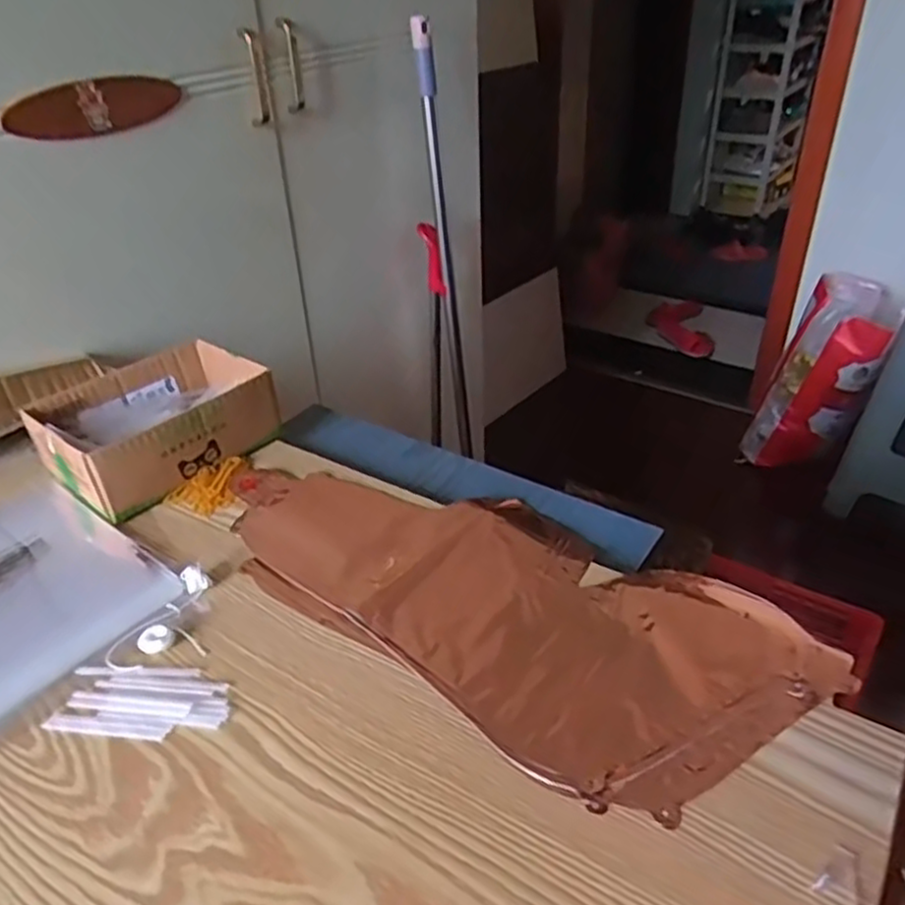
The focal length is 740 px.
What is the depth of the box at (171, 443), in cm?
68.0
